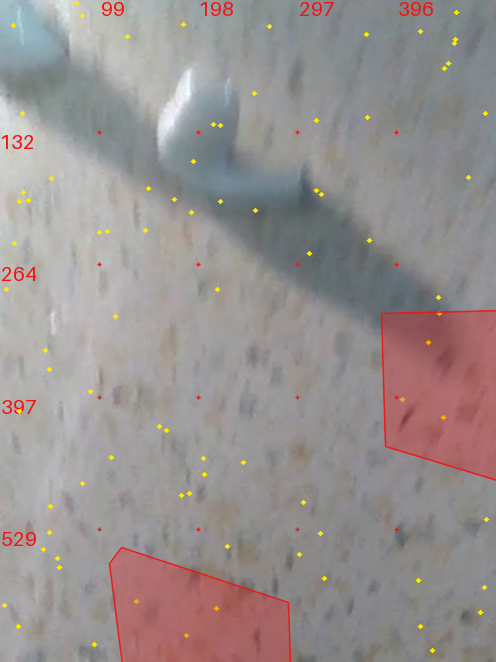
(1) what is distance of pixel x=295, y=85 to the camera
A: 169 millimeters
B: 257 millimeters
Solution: A
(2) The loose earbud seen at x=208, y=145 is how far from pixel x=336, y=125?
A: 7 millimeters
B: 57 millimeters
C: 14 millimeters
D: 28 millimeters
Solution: D
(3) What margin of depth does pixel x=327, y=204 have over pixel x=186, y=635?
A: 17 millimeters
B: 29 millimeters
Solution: B
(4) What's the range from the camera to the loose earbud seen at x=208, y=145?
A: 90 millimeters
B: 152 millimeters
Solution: B
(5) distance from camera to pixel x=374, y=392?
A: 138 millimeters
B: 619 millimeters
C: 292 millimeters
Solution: A
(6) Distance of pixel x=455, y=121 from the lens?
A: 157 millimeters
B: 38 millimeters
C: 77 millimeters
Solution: A
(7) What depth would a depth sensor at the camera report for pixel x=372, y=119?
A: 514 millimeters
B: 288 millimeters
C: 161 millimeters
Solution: C
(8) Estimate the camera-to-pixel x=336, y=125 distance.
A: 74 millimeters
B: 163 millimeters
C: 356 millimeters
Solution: B
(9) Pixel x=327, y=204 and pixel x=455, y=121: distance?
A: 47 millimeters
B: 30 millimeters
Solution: B
